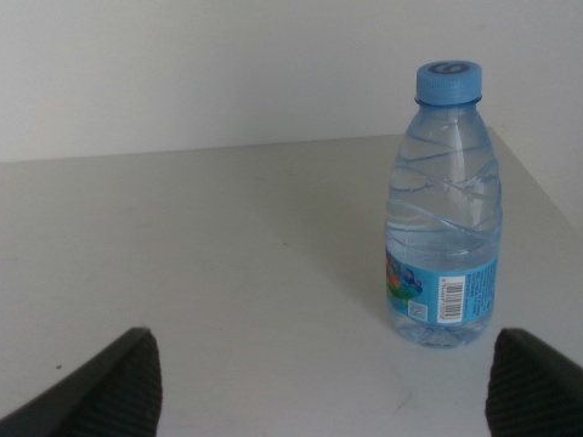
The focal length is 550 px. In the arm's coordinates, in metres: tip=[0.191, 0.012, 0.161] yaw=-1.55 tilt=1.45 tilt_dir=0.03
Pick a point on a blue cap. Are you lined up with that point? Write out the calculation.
Blue cap: pixel (447, 78)
Going straight down, the gripper lands: below the picture
Error right in the picture ≈ 0.066 m
Error up in the picture ≈ 0.178 m
Picture right, in the arm's axes = (cos(yaw), sin(yaw)) = (cos(-1.55), sin(-1.55)) = (0.021, -1.000)
Picture up, in the arm's axes = (-sin(yaw), cos(yaw)) = (1.000, 0.021)
Move = error right × picture right + error up × picture up = 0.066 × (0.021, -1.000) + 0.178 × (1.000, 0.021) = (0.179, -0.062) m
New position = tip + move = (0.191, 0.012) + (0.179, -0.062) = (0.370, -0.050) m
Length of the move = √(0.179² + (-0.062)²) = 0.189 m
Lined up (within 0.02 m)? 0.189 ≥ 0.02, so no
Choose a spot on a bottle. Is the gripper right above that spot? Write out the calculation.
Bottle: pixel (445, 208)
Going straight down, the gripper lands: below the picture
Error right in the picture ≈ 0.069 m
Error up in the picture ≈ 0.177 m
Picture right, in the arm's axes = (cos(yaw), sin(yaw)) = (cos(-1.55), sin(-1.55)) = (0.021, -1.000)
Picture up, in the arm's axes = (-sin(yaw), cos(yaw)) = (1.000, 0.021)
Move = error right × picture right + error up × picture up = 0.069 × (0.021, -1.000) + 0.177 × (1.000, 0.021) = (0.178, -0.065) m
New position = tip + move = (0.191, 0.012) + (0.178, -0.065) = (0.369, -0.053) m
Length of the move = √(0.178² + (-0.065)²) = 0.189 m
Lined up (within 0.02 m)? 0.189 ≥ 0.02, so no
